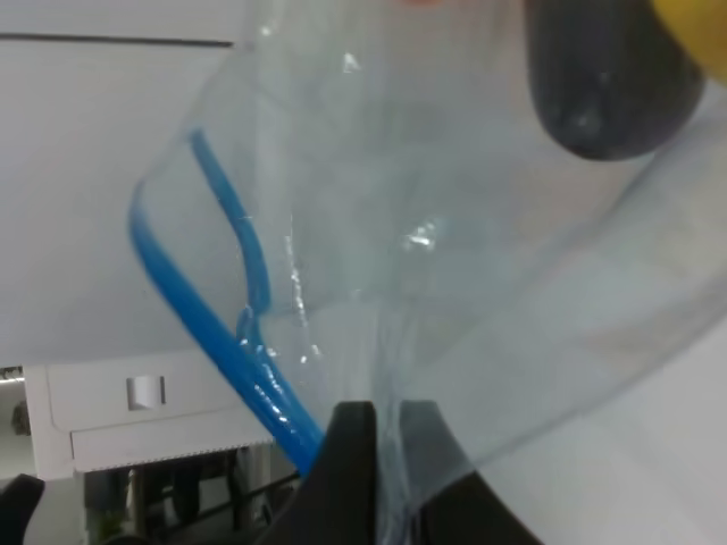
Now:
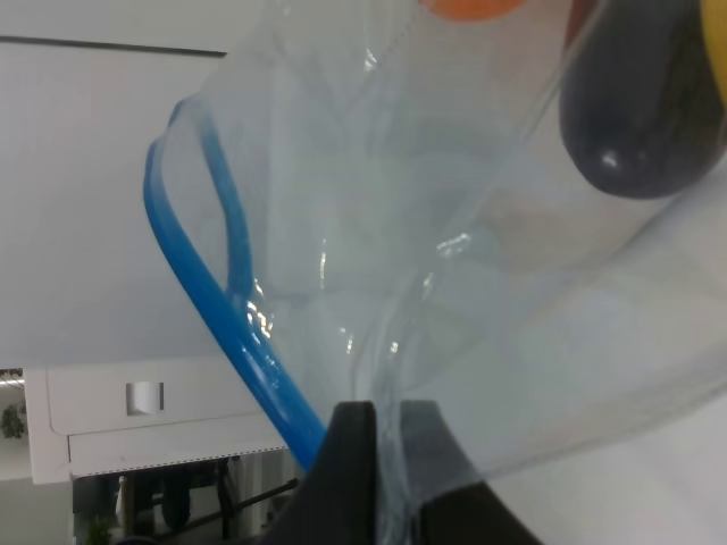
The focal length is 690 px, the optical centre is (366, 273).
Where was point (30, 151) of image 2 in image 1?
[11, 148]
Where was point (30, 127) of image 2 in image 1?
[10, 124]
